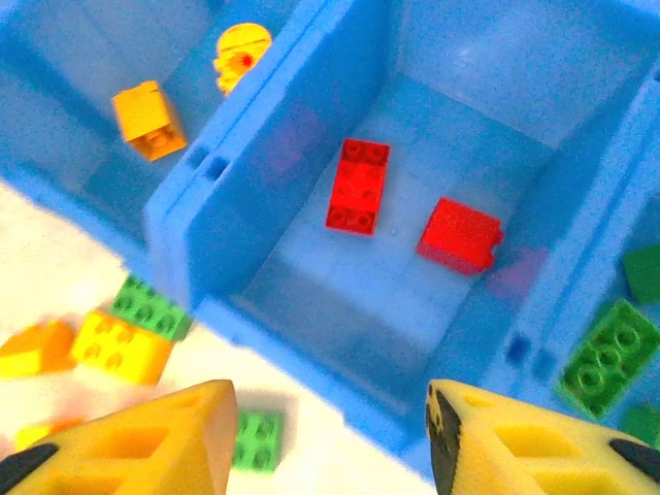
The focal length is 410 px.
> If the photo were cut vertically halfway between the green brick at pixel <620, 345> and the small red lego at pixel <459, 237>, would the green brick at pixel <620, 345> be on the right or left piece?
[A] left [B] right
[B] right
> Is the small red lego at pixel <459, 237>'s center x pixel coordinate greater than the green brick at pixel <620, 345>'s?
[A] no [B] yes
[A] no
